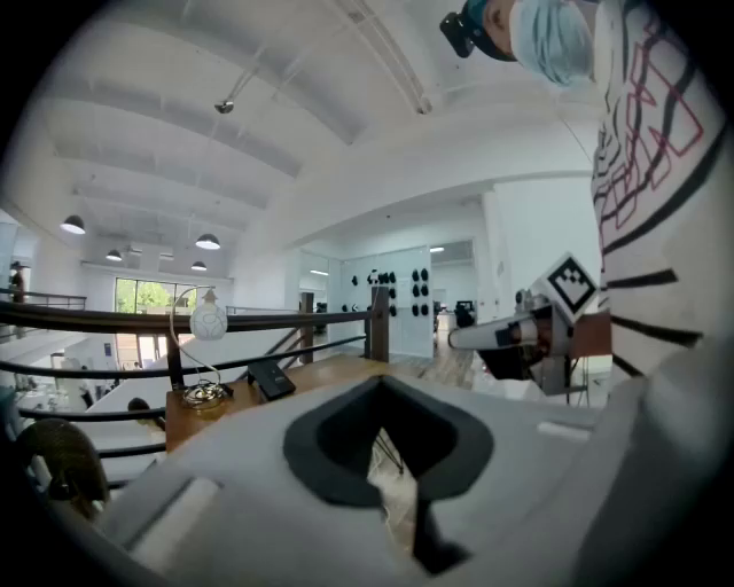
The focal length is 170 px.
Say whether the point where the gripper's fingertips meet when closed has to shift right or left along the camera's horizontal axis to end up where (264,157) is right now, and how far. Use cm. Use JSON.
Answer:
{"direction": "left", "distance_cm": 235.9}

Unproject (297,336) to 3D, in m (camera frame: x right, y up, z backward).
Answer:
(-1.332, -0.798, -2.861)

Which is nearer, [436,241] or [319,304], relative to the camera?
[436,241]

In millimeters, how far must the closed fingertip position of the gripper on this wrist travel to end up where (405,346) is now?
4530

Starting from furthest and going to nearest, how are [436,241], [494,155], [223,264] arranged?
[223,264] → [436,241] → [494,155]

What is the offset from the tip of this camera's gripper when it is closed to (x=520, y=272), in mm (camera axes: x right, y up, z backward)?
(1309, 225, -1166)

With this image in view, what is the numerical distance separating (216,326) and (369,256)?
4.51m

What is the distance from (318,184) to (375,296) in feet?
8.19

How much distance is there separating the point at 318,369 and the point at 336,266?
4665 millimetres

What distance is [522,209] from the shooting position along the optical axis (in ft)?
4.02

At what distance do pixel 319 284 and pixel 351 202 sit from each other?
10.657ft

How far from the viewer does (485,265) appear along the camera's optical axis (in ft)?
10.89

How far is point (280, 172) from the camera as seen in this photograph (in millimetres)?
3340

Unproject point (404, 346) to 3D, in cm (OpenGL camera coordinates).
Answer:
(81.3, -144.9, -435.8)

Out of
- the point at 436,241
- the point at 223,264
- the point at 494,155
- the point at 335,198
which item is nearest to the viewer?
the point at 494,155

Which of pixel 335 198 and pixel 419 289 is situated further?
pixel 419 289

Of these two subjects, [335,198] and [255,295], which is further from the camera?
[255,295]

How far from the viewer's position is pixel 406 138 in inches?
74.59

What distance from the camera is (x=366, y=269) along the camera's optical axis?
501.9 cm

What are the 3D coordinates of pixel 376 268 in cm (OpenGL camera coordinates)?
(10.3, 63.6, -482.5)

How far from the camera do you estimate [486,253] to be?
333.9cm

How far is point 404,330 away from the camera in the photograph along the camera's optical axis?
14.331 ft

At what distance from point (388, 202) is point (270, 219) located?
3635 millimetres

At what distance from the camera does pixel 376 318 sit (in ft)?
6.97

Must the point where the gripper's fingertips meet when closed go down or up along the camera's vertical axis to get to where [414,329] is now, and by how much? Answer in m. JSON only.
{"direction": "down", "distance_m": 0.913}

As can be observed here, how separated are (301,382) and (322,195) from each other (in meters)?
3.00

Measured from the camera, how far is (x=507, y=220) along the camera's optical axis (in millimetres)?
1356
